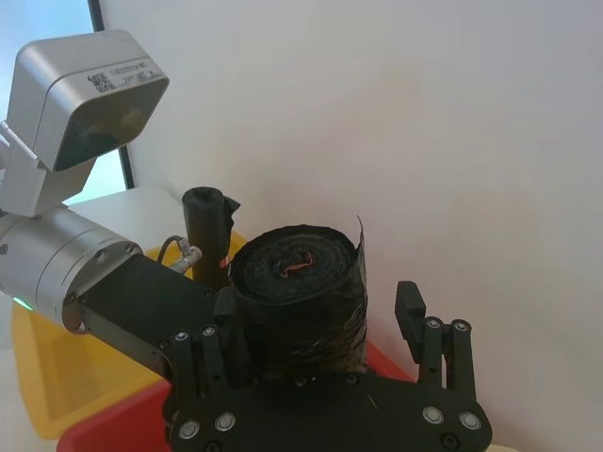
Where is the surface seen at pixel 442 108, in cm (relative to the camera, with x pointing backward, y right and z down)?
(-25.9, 9.8, -8.2)

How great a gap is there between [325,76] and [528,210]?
20.3 centimetres

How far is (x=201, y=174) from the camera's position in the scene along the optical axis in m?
0.600

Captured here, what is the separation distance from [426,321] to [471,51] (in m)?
0.182

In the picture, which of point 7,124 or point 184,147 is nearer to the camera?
point 7,124

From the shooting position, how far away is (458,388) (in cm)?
12.2

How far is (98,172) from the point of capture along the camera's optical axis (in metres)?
0.876

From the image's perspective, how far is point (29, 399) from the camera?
0.273 meters

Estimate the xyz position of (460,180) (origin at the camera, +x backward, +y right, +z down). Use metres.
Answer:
(-0.262, 0.111, -0.032)

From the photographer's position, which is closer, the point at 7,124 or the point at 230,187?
the point at 7,124

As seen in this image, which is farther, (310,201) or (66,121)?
(310,201)

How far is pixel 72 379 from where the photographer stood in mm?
364

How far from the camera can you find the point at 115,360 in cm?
38.8

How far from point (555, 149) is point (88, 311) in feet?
0.877

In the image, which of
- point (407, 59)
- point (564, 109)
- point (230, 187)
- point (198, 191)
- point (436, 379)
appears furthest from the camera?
point (230, 187)

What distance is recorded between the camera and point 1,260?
7.25 inches

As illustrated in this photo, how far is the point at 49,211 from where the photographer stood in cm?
19.7

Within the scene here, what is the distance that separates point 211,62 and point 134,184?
21.18 inches

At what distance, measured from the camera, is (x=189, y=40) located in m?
0.501

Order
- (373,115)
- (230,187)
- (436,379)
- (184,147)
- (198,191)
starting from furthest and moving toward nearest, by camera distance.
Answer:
1. (184,147)
2. (230,187)
3. (198,191)
4. (373,115)
5. (436,379)

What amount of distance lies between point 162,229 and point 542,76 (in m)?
0.548

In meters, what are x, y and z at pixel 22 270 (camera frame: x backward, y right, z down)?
(-0.181, -0.139, 0.022)

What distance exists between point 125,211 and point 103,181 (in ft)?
1.043
